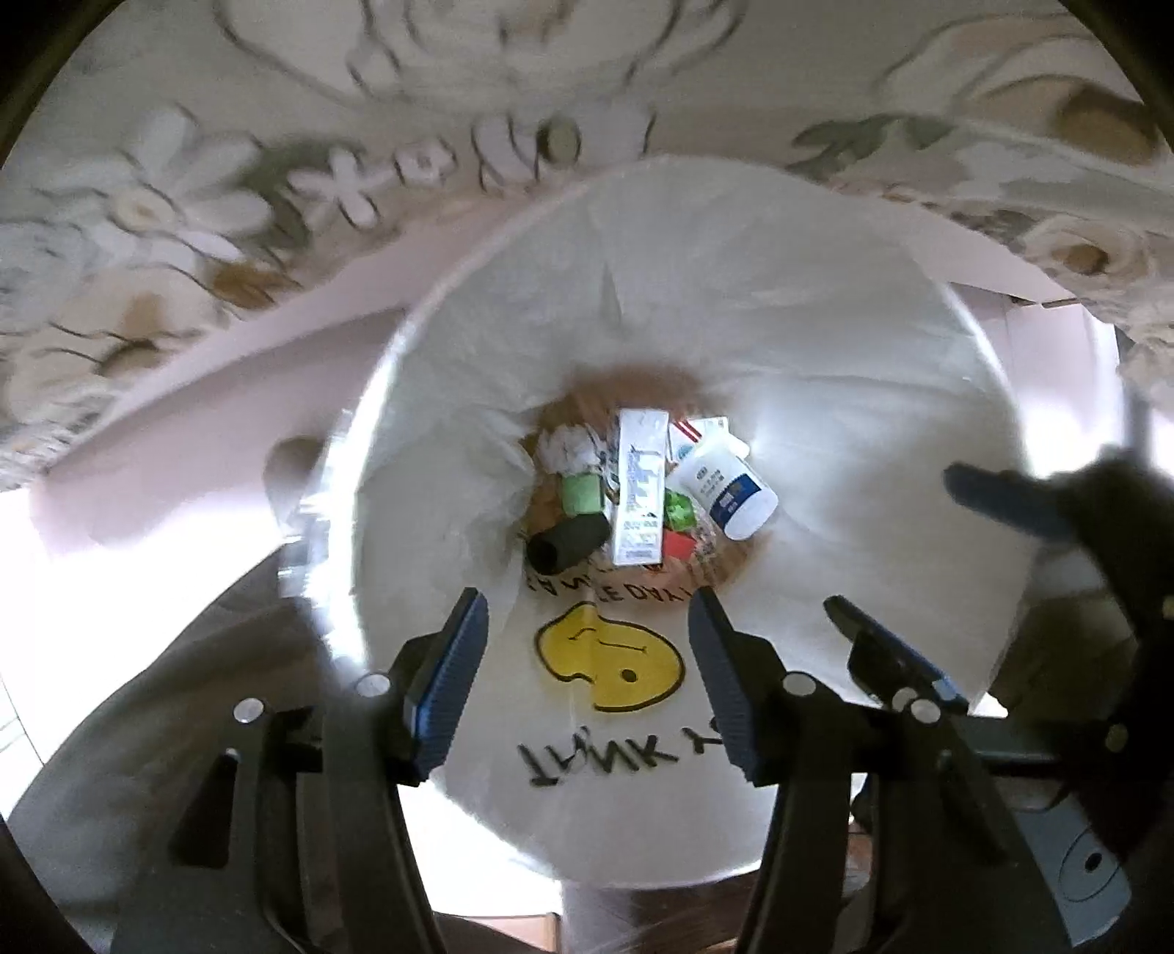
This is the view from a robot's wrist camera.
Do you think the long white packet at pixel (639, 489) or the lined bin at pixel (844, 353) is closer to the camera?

the lined bin

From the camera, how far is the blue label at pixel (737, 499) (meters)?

approximately 0.30 meters

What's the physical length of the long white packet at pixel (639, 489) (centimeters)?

approximately 12 centimeters

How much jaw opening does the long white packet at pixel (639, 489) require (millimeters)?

approximately 36 millimeters

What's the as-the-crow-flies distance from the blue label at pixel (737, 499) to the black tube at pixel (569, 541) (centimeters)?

approximately 12 centimeters

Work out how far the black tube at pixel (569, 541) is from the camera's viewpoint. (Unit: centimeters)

approximately 32 centimeters

